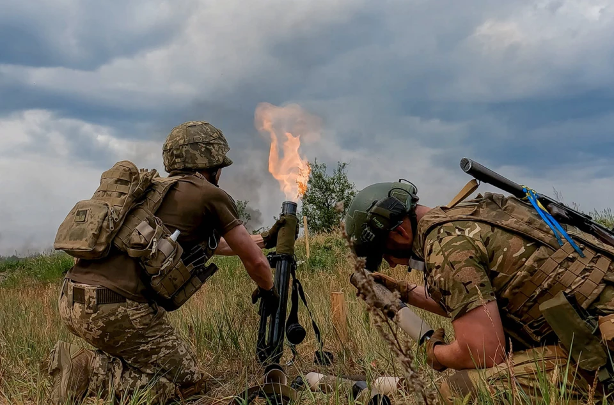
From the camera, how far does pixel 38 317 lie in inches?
265

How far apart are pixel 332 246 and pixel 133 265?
8.68 m

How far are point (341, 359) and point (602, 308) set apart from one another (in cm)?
197

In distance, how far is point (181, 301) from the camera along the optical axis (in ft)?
12.5

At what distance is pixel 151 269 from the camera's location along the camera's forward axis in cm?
357

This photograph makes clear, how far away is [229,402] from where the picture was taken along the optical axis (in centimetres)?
334

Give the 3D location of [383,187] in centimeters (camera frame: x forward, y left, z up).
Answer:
(302, -48, 9)

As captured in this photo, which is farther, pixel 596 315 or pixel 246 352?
pixel 246 352

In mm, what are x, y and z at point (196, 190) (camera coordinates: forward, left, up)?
(3814, 877, 94)

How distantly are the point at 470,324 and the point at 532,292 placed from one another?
1.36ft

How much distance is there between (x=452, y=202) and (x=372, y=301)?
166 centimetres

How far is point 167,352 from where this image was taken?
371 cm

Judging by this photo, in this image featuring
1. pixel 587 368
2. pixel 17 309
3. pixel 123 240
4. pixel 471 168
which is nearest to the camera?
pixel 587 368

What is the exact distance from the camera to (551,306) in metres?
2.27

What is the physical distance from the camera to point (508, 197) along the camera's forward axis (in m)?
2.90

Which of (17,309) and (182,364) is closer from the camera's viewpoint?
(182,364)

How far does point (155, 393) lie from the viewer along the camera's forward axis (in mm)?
3549

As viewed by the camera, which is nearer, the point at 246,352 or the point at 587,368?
the point at 587,368

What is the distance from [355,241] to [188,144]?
189cm

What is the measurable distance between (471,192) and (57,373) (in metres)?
3.16

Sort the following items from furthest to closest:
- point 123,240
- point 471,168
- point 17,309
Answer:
point 17,309, point 123,240, point 471,168

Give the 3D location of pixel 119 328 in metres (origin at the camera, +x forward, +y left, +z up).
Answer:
(3.53, 1.37, -0.92)

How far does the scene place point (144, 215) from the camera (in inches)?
145
